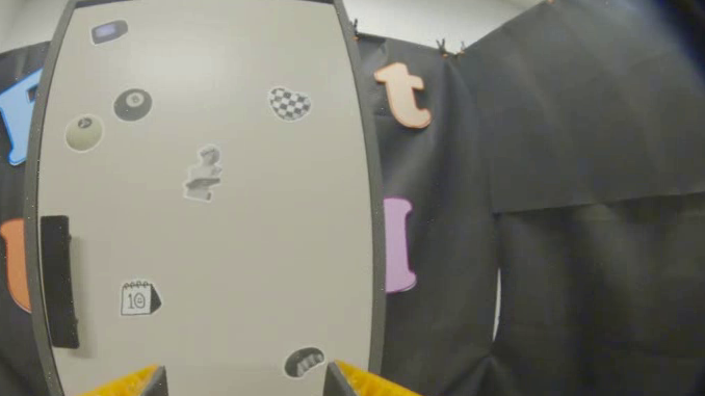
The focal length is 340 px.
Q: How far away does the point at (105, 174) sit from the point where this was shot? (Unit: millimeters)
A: Close to 276 millimeters.
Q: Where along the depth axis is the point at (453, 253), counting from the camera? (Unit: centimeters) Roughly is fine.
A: It's about 111 centimeters away.
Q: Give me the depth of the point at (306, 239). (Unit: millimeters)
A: The point at (306, 239) sits about 351 millimeters away.
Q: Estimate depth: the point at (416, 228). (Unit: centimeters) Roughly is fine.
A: It's 109 centimeters away.
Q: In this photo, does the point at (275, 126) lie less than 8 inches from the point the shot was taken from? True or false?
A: false
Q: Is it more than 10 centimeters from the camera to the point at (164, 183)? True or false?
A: true
